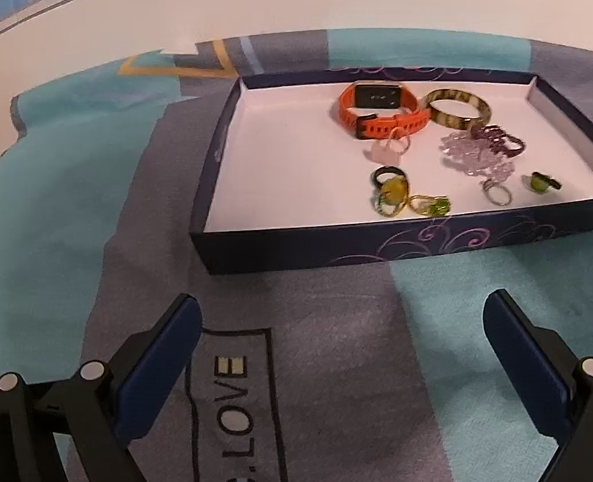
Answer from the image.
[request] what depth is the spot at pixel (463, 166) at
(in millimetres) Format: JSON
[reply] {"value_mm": 221}
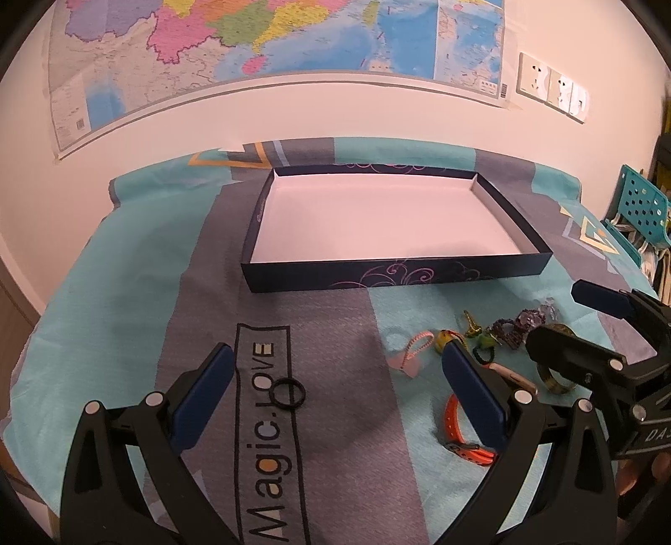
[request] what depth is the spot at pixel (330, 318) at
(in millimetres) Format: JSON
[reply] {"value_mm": 187}
